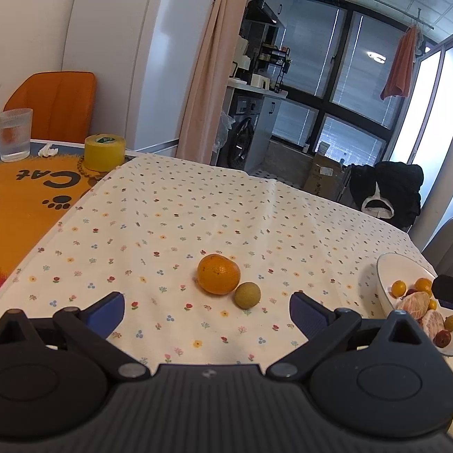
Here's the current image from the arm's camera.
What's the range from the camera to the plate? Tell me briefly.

Roughly 33.8 cm from the viewpoint.

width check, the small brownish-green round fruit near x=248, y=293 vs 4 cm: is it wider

No.

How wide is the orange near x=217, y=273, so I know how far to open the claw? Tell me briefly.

Just about 4.3 cm.

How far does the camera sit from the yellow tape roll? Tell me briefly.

Its depth is about 41.7 cm.

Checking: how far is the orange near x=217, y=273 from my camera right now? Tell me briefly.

I'd say 24.4 cm.

